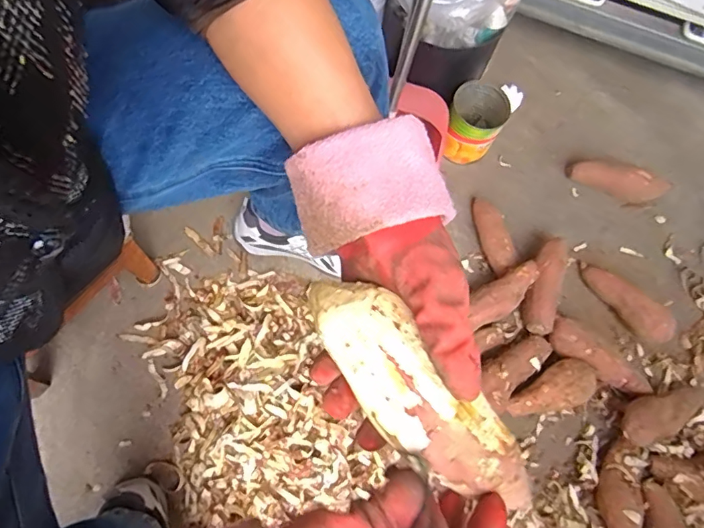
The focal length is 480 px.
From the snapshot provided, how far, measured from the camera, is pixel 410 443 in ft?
0.90

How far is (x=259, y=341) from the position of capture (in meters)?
0.76

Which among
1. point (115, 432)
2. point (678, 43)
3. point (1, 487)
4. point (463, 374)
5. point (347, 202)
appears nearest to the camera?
point (463, 374)

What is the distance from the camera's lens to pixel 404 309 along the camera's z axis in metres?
0.30

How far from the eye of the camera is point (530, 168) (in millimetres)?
933

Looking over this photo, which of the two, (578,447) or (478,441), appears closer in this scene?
(478,441)

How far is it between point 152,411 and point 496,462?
608 mm

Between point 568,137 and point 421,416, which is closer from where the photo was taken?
point 421,416

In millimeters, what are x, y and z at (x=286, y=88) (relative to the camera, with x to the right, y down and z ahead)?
(-43, -115, 311)

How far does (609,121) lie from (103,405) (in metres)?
1.07

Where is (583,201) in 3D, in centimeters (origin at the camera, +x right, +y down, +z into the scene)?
(43.2, -11.7, 91.5)

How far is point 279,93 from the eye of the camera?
317 millimetres

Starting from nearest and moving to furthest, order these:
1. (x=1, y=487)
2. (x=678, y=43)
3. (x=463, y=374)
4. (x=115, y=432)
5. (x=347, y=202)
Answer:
(x=463, y=374) → (x=347, y=202) → (x=1, y=487) → (x=115, y=432) → (x=678, y=43)

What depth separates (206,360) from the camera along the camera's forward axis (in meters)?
0.75

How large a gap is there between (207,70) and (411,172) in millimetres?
190

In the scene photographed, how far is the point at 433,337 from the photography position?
0.27m

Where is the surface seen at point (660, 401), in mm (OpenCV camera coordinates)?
(473, 210, 756)

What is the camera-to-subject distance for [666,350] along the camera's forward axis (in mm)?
836

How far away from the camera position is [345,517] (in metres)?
0.24

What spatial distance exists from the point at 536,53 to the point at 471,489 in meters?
1.01

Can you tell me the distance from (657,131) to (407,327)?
37.63 inches

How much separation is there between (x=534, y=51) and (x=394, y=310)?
962 millimetres

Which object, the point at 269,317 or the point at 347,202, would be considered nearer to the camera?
the point at 347,202
